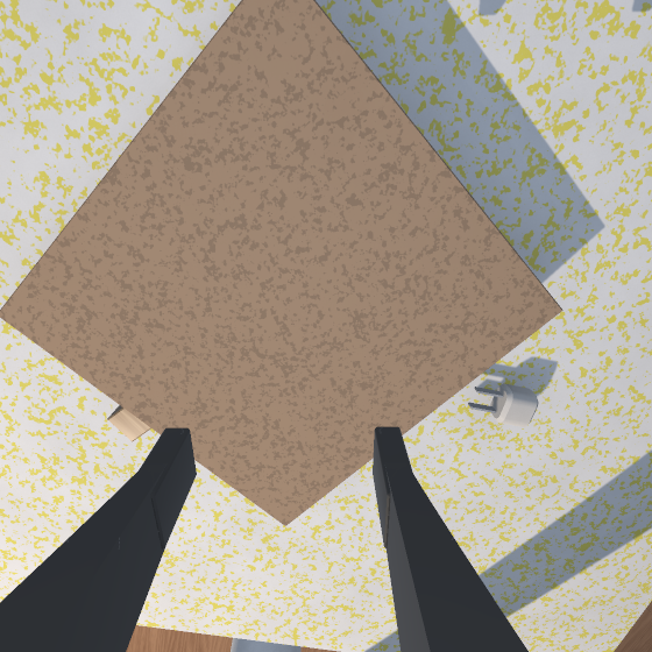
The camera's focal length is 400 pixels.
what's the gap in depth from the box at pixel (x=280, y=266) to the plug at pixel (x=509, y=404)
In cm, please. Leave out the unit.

5.3

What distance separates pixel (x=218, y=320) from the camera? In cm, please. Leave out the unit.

22.2

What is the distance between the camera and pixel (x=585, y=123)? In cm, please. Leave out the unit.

22.3

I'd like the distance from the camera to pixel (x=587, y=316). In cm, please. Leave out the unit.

26.4

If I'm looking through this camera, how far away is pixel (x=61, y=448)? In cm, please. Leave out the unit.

29.5

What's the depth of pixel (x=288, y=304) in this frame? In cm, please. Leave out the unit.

22.0

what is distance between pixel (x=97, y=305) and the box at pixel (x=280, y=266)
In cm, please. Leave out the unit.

10.4

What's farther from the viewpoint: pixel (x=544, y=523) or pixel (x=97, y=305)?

pixel (x=544, y=523)

